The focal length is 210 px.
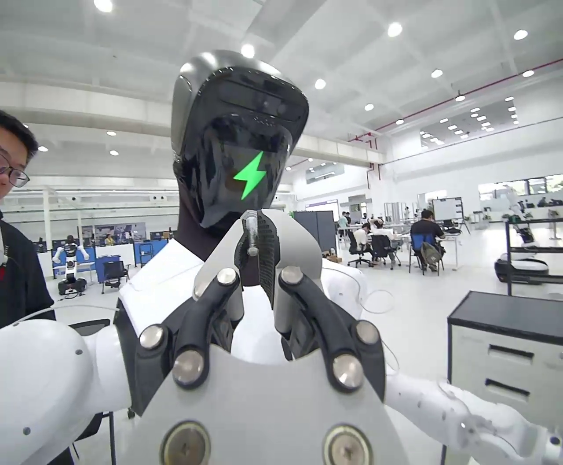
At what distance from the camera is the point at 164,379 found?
6.0 centimetres

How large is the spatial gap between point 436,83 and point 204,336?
6.35 metres

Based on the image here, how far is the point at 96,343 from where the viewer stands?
0.23 meters

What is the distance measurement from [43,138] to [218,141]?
6657 millimetres

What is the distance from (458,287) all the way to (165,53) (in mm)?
6085

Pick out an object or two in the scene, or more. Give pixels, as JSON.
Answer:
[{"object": "small threaded metal bolt", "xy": [250, 238]}]

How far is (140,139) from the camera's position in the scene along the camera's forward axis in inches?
196.19

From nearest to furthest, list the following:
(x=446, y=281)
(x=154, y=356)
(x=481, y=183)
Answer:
(x=154, y=356) → (x=446, y=281) → (x=481, y=183)

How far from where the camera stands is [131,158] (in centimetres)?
579.2

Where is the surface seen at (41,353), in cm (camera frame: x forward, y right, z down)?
(19.6, -23.2, 13.1)

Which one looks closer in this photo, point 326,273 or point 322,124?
point 326,273

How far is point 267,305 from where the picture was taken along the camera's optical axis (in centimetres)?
25.6

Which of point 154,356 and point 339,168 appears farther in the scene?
point 339,168

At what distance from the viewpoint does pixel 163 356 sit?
0.212 feet

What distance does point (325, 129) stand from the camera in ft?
19.47

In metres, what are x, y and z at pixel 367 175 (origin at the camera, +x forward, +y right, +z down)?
(6.832, 3.164, -1.601)

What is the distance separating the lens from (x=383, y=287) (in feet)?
12.04

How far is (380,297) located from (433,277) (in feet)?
4.96
